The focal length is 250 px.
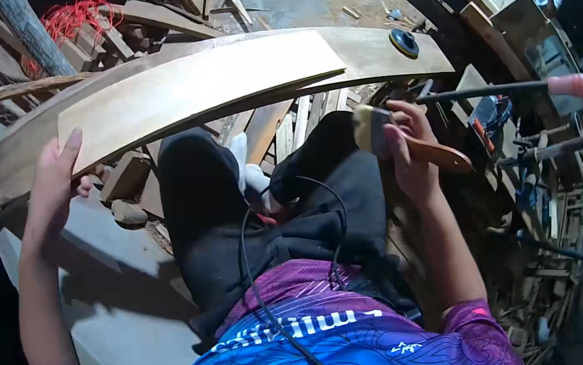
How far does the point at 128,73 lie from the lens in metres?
0.309

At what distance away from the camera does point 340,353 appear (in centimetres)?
20.1

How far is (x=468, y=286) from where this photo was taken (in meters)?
0.297

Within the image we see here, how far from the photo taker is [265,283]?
40.3 centimetres

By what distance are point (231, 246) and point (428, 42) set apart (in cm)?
74.1

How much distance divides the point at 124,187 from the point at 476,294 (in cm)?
106.0

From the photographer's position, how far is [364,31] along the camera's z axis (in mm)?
471

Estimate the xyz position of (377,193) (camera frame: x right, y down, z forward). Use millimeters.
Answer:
(190, 26, 533)

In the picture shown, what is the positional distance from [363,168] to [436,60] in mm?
385

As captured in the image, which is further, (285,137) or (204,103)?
(285,137)

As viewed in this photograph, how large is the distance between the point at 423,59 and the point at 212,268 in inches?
26.86

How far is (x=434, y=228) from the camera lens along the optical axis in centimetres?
32.0

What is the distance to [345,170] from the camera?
0.507 metres

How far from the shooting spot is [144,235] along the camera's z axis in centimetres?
84.5

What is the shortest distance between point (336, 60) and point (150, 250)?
2.810ft

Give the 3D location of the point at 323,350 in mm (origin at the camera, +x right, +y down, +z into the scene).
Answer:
(29, 171, 210)

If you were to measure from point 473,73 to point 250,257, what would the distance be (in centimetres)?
68.3

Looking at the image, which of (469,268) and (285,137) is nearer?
(469,268)

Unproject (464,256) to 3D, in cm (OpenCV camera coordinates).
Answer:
(26.2, 11.6, 30.2)

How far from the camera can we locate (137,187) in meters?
0.891
